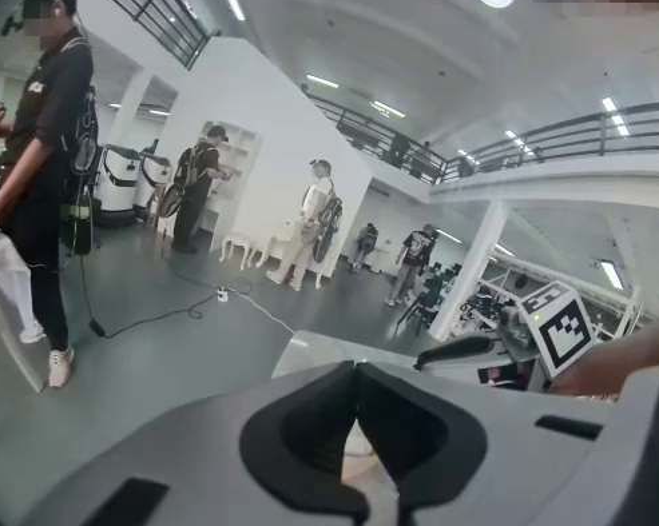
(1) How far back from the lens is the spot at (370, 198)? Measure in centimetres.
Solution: It's 527.0 cm away.
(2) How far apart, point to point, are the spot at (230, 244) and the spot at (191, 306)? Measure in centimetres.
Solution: It comes to 162.1 cm.
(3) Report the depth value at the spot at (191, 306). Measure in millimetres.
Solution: Around 1661 mm.
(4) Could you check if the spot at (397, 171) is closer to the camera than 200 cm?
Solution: no
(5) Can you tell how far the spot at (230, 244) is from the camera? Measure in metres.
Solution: Depth: 3.102 m.
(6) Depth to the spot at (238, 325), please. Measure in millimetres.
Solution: Roughly 1733 mm from the viewpoint.
